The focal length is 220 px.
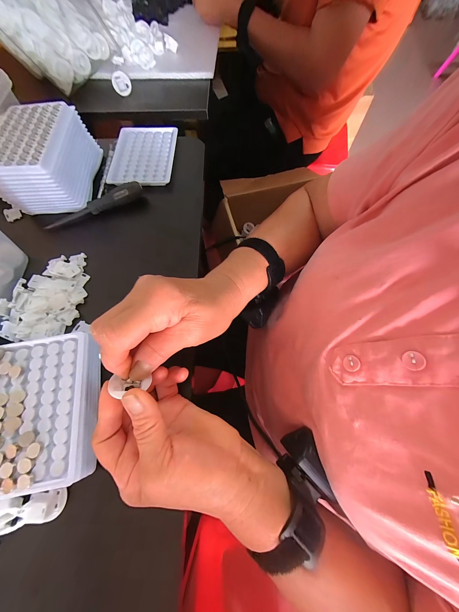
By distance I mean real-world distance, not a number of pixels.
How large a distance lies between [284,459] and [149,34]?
0.751 meters

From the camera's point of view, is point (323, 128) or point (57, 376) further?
point (323, 128)

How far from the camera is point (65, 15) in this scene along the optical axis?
0.363 metres

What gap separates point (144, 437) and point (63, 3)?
2.147ft

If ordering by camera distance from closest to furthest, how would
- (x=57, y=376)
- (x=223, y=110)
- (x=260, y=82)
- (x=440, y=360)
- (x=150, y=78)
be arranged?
(x=440, y=360) < (x=57, y=376) < (x=150, y=78) < (x=260, y=82) < (x=223, y=110)

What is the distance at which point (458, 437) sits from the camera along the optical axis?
130 mm

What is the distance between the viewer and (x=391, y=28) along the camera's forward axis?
0.486m

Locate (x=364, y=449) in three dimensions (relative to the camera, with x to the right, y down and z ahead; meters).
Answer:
(0.099, 0.106, 0.163)

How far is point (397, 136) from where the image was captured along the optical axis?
0.622 feet

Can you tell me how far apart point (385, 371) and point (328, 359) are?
0.140ft

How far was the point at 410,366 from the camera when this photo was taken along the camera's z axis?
5.91 inches

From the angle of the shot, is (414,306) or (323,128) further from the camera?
(323,128)

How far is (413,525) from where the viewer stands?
13.9 cm

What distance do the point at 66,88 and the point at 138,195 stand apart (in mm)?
307

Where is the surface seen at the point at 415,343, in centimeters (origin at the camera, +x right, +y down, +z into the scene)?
(12.7, 2.6, 15.1)

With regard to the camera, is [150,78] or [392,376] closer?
[392,376]

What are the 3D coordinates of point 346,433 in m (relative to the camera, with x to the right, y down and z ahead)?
(0.092, 0.100, 0.173)

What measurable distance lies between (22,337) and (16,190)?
19.3 cm

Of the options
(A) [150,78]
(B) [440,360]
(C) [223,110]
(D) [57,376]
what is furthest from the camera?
(C) [223,110]

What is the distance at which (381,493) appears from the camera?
0.154 meters

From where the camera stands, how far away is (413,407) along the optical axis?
14.8 cm

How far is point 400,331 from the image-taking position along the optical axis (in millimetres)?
160

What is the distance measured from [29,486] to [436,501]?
0.290 metres
